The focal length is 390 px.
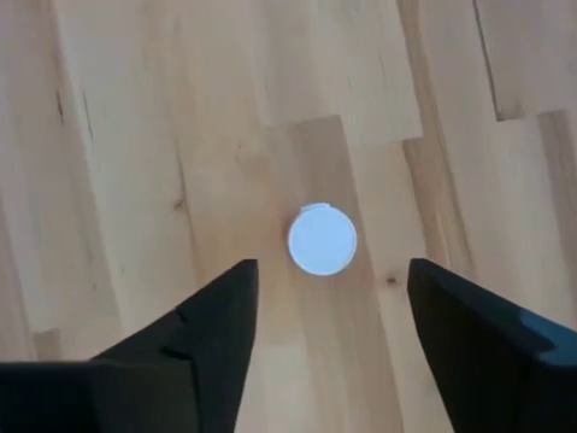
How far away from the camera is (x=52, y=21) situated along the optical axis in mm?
203

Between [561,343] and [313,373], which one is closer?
[561,343]

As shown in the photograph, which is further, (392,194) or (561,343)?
(392,194)

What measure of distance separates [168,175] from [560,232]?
22.2 centimetres

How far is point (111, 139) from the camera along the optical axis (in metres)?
0.206

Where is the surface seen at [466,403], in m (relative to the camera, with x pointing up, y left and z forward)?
(-0.038, -0.036, 0.078)

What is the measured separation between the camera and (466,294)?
8.1cm

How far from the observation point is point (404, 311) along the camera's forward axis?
21.4cm

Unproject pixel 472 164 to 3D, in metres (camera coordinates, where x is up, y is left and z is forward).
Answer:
(0.029, -0.104, 0.214)

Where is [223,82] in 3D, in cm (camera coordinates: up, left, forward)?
(7.1, 3.4, 20.8)

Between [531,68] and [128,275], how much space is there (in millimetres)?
250

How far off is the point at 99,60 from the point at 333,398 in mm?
217

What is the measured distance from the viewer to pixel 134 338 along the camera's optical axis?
6.4 cm

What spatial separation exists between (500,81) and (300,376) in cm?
19.9

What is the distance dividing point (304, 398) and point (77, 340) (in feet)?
0.403

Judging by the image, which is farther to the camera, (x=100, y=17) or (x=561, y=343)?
(x=100, y=17)

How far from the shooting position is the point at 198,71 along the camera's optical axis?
0.207 meters

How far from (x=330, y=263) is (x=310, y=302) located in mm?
67

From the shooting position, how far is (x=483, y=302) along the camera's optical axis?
77mm

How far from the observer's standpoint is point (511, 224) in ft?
0.709

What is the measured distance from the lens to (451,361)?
3.29 inches
